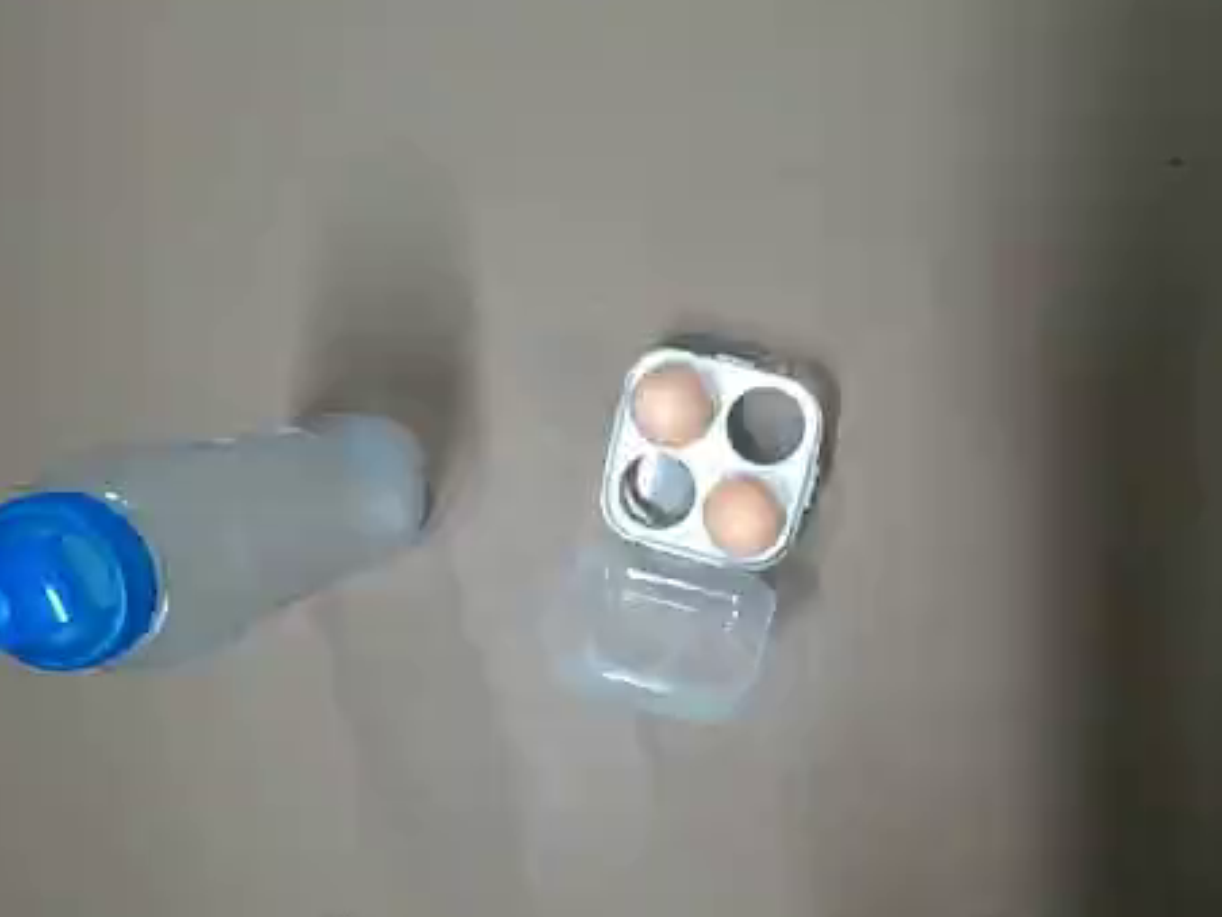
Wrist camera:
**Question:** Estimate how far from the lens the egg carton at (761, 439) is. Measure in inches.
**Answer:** 22.1 inches

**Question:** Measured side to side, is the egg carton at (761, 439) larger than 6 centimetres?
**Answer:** Yes

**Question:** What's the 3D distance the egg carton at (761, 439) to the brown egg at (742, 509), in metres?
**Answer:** 0.047 metres

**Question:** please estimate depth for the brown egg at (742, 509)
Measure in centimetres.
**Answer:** 53.9 centimetres

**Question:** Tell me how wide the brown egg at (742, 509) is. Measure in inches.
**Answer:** 1.7 inches

